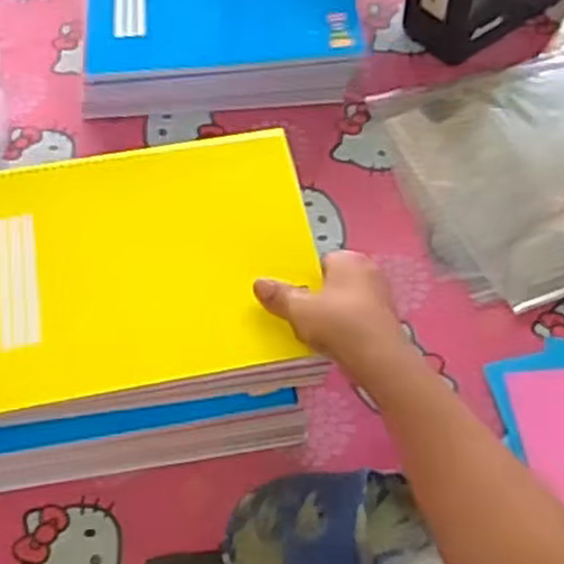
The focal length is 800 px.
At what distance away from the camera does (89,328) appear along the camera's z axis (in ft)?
1.782

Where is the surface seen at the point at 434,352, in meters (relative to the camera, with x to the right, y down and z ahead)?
(0.121, 0.056, 0.633)

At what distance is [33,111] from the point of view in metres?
0.778

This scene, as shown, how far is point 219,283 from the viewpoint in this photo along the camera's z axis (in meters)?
0.557

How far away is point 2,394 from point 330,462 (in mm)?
234

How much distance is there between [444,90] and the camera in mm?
807

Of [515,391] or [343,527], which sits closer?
[343,527]

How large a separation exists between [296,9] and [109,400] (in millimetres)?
422

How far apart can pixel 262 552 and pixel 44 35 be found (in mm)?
572

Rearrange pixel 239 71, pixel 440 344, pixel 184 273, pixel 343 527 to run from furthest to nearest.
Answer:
pixel 239 71, pixel 440 344, pixel 184 273, pixel 343 527

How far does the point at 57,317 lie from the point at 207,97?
304mm

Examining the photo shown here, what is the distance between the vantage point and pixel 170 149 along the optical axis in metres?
0.621

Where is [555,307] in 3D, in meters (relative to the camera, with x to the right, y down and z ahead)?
(0.226, 0.021, 0.661)

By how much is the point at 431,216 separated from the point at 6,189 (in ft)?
1.156

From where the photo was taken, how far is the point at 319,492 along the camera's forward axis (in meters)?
0.518

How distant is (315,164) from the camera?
0.739 metres

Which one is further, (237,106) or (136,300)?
(237,106)

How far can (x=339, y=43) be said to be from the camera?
73.5cm

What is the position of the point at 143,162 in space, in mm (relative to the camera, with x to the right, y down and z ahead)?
(-106, -92, 616)

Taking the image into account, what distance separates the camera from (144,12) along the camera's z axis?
2.494 ft

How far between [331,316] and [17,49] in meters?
0.508

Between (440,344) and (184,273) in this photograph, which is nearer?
(184,273)

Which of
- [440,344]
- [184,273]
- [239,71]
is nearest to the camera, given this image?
[184,273]
